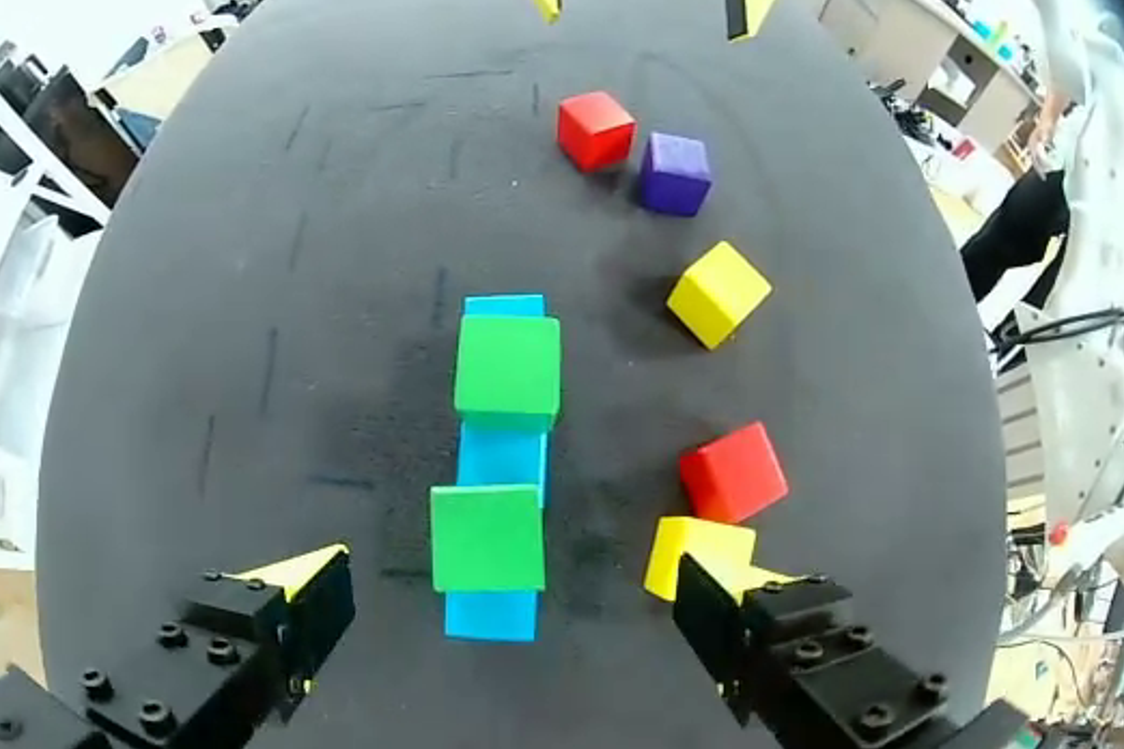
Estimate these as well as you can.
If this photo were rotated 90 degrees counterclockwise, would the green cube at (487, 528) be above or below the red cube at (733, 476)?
below

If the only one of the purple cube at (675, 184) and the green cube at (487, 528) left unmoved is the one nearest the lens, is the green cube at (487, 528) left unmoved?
yes

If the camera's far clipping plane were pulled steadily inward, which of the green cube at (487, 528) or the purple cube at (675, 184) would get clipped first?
the purple cube

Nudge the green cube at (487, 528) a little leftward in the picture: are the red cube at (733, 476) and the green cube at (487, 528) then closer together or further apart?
further apart

